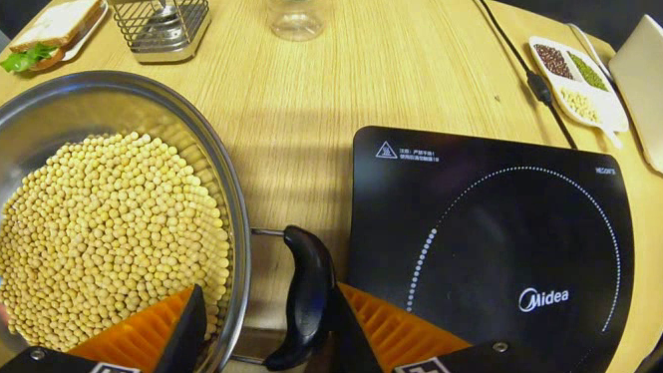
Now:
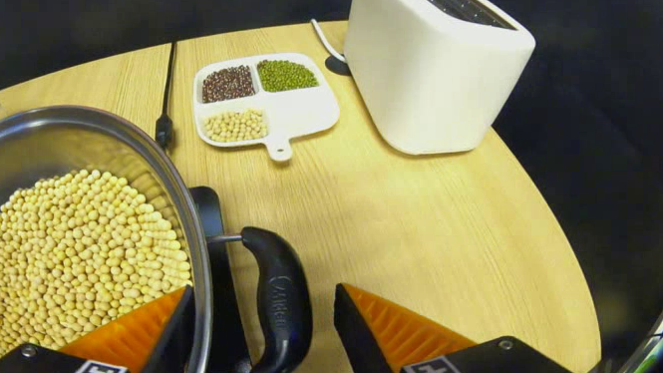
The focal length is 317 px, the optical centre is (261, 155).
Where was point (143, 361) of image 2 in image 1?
on the gripper
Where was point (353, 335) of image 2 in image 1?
on the gripper
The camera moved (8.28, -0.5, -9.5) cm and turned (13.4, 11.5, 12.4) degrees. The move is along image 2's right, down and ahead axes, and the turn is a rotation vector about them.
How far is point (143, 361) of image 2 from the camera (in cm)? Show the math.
Same point in image 1: it moves with the camera, so can't triangulate
Estimated depth ≈ 8.0 cm
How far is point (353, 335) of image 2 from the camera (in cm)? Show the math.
Same point in image 1: it moves with the camera, so can't triangulate
Estimated depth ≈ 11.3 cm
